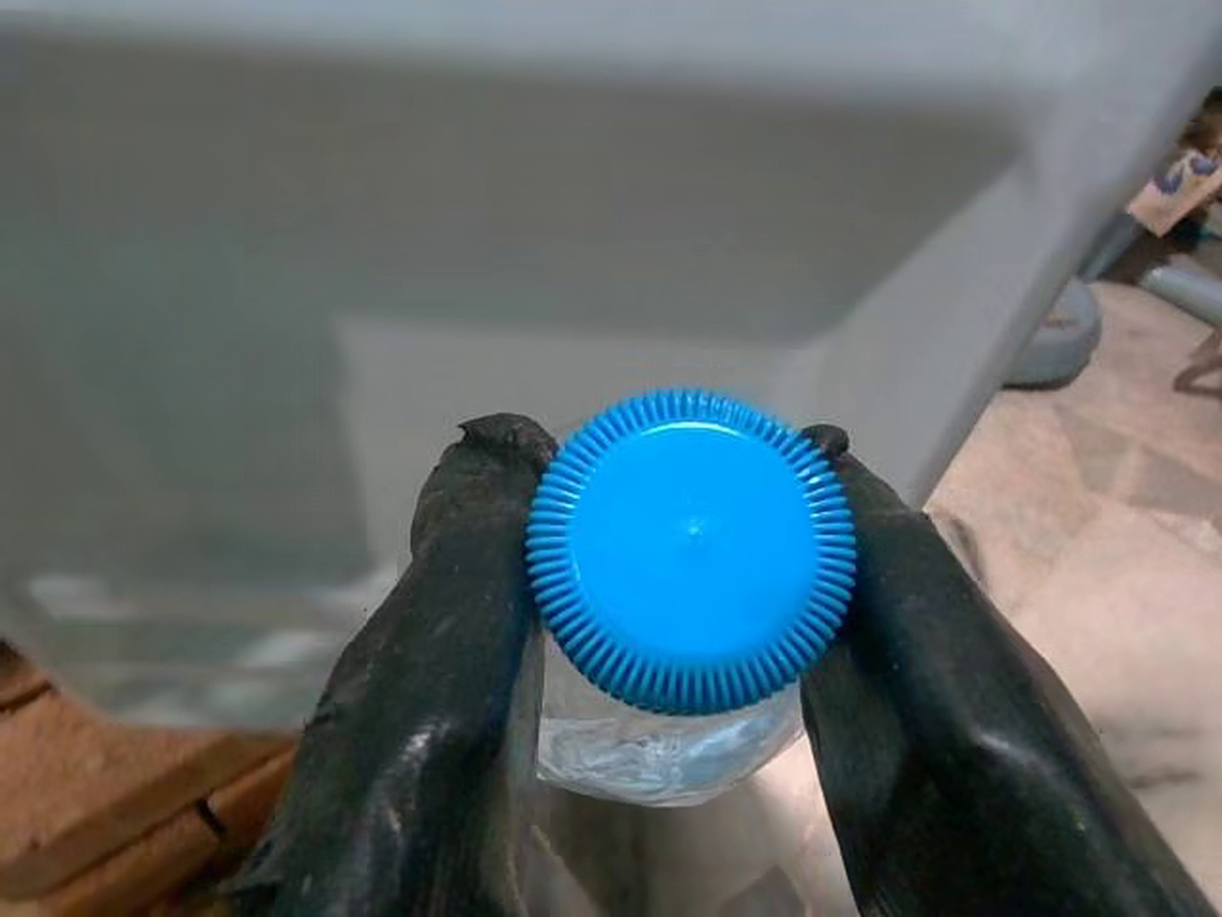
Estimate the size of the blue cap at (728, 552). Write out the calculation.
Real span ~ 3.1 cm
Edge pixels: (527, 552), (854, 552)
Span in pixels = 854 - 527 = 327 px
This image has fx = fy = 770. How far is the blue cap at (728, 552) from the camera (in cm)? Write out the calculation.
Distance = focal length * real span / span in pixels = 770 * 3.1 / 327 = 7.3 cm
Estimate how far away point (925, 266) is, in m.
0.21
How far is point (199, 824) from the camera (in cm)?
51.4
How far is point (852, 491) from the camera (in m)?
0.08
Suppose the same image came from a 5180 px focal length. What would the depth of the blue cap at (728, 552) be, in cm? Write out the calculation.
Distance = focal length * real span / span in pixels = 5180 * 3.1 / 327 = 49.1 cm
